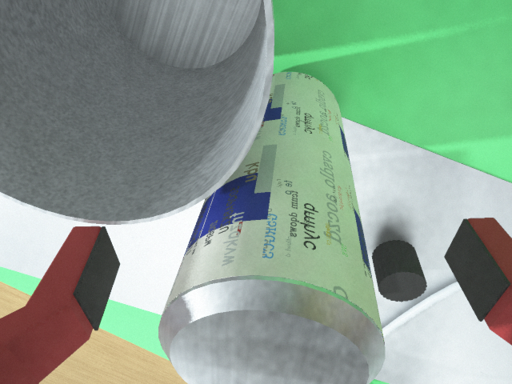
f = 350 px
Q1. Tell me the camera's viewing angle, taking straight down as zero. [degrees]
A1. 37

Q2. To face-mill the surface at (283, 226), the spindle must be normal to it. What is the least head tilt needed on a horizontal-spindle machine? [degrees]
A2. 0

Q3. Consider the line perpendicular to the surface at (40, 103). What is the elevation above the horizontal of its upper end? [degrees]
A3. 6

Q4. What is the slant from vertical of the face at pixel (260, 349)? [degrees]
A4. 90

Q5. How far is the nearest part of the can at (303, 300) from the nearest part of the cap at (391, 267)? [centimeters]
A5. 8

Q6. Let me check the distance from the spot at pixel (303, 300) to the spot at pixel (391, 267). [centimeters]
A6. 16

